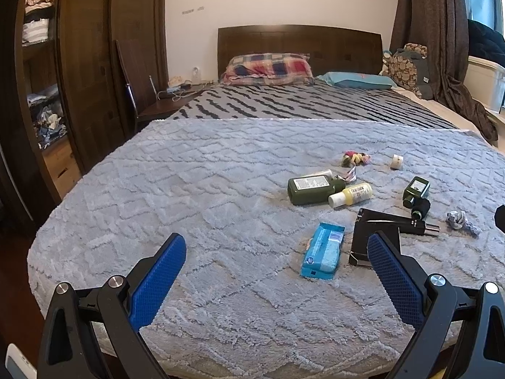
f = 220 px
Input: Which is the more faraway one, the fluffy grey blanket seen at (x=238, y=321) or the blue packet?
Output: The blue packet.
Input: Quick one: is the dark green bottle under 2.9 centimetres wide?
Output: No.
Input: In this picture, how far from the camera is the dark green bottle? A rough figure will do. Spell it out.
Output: Thirty-eight centimetres.
